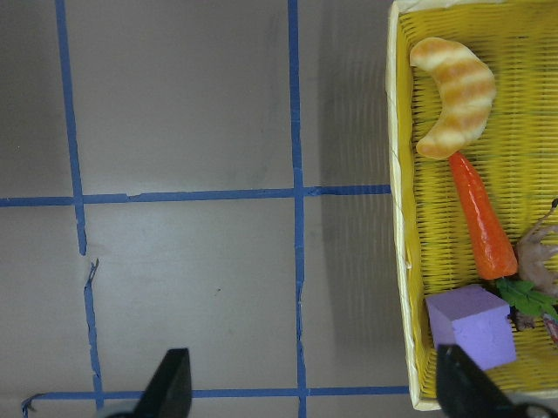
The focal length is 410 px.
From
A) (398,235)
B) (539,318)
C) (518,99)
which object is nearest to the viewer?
(398,235)

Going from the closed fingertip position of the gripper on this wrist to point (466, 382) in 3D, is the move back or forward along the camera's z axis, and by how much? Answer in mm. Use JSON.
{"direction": "back", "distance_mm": 38}

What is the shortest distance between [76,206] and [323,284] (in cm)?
28.9

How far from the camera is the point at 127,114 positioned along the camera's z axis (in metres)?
0.432

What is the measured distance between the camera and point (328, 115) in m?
0.424

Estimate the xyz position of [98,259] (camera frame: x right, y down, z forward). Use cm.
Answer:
(-20.6, 5.6, 46.0)

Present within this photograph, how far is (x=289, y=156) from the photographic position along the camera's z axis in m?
0.432

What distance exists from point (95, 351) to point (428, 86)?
0.476 m

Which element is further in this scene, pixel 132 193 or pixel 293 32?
pixel 132 193

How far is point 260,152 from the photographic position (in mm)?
433

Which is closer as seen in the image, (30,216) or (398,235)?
(398,235)

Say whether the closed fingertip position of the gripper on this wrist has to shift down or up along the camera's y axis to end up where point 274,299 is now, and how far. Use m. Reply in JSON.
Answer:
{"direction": "down", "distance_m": 0.043}

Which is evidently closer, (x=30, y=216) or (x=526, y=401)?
(x=526, y=401)

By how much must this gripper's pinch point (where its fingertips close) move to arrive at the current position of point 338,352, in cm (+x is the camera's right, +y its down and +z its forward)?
(5.5, 10.6, 30.6)

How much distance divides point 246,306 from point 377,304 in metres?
0.148

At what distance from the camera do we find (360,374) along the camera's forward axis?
470 millimetres

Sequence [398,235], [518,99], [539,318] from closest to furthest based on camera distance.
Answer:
[398,235] → [518,99] → [539,318]

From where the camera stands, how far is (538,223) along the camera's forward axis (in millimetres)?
423

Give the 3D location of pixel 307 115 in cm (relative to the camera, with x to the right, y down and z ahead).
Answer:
(2.8, -10.0, 42.5)

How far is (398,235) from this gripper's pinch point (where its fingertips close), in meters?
0.234

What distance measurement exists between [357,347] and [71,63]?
443 mm

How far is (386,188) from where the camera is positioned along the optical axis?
0.435 m

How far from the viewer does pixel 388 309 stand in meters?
0.456

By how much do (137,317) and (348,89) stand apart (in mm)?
347

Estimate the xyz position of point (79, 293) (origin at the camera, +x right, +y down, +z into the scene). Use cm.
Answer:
(-23.2, 9.7, 46.7)

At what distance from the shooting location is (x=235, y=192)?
441 mm

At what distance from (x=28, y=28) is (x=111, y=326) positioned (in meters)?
0.338
